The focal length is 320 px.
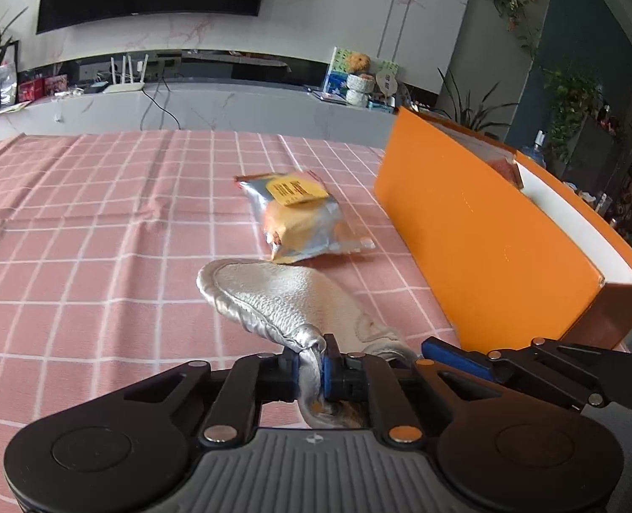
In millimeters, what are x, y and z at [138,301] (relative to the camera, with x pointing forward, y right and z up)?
(184, -118, -29)

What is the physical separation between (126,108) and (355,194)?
4.237 ft

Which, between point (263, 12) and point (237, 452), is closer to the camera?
point (237, 452)

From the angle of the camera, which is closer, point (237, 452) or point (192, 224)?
point (237, 452)

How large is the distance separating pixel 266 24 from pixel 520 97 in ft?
6.01

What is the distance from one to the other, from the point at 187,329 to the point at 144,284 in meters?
0.05

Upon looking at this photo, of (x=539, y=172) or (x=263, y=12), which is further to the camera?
(x=263, y=12)

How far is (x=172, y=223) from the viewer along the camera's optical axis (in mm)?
254

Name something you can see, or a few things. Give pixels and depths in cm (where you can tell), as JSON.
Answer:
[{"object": "silver padded oven mitt", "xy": [270, 300]}, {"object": "pink checked tablecloth", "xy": [101, 238], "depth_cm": 22.1}, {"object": "open orange box", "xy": [481, 247], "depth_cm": 19.4}]

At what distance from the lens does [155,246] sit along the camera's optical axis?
22.7cm

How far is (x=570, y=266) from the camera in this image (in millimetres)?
123

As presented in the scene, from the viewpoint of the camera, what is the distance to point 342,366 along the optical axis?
0.10 m

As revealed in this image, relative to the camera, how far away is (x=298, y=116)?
1.37 metres

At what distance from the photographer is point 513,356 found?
0.418 feet

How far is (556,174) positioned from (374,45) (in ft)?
5.92

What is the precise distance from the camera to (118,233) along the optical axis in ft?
0.75

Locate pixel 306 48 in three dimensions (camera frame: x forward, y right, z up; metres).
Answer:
(1.362, -0.044, 1.072)

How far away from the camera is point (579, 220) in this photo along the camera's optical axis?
0.882 feet
